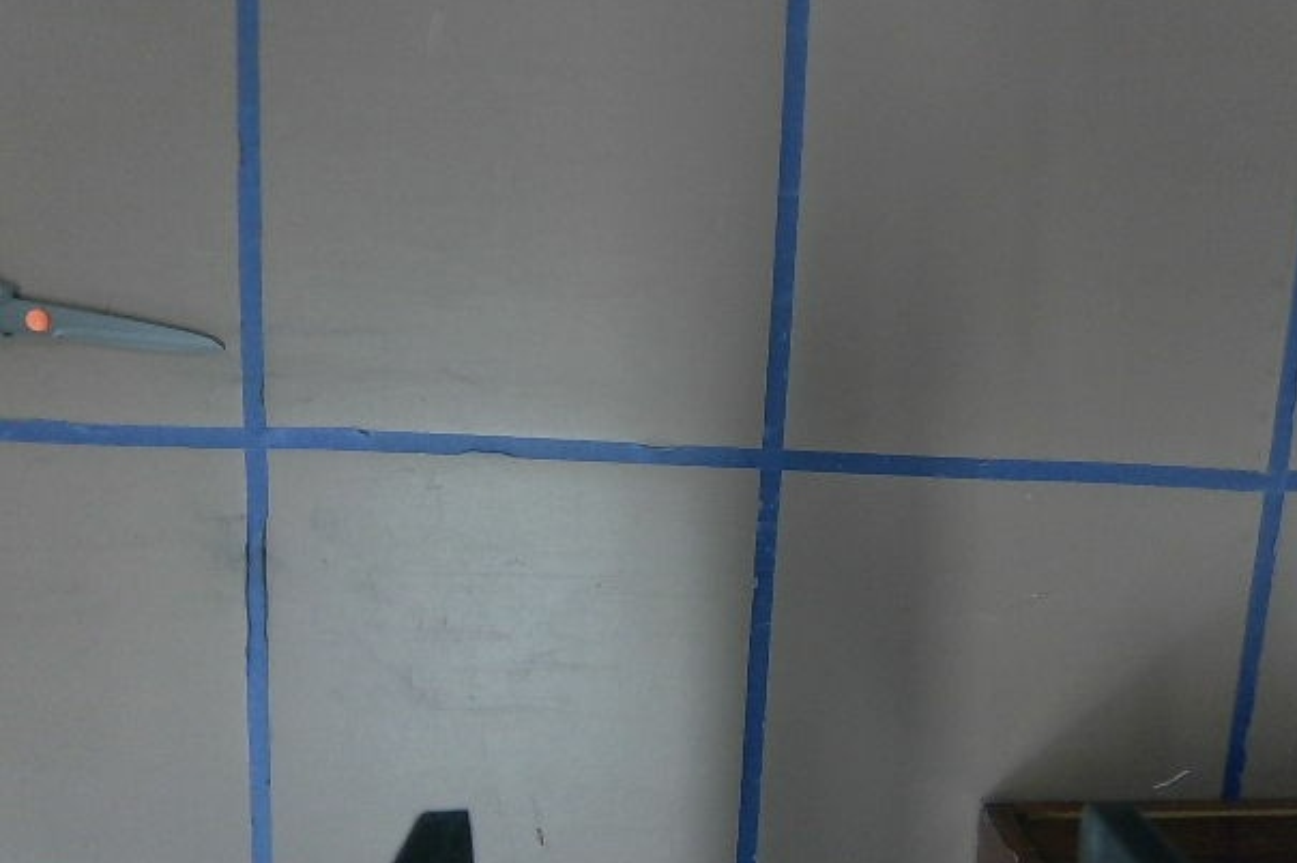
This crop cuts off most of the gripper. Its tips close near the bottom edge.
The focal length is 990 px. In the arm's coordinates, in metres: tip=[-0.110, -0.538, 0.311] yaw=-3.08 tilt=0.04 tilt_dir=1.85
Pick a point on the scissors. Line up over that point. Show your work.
Scissors: pixel (31, 318)
Spot straight below the gripper: (713, 500)
Gap right in the image ≈ -0.309 m
Gap up in the image ≈ 0.087 m
Image right, in the arm's axes = (cos(yaw), sin(yaw)) = (cos(-3.08), sin(-3.08)) = (-0.998, -0.062)
Image up, in the arm's axes = (-sin(yaw), cos(yaw)) = (0.062, -0.998)
Move = gap right · image right + gap up · image up = -0.309 · (-0.998, -0.062) + 0.087 · (0.062, -0.998) = (0.314, -0.068) m
New position = tip + move = (-0.110, -0.538) + (0.314, -0.068) = (0.204, -0.606) m
Distance to move = √(0.314² + (-0.068)²) = 0.321 m
Lined up before moving (within 0.02 m)? 0.321 ≥ 0.02, so no
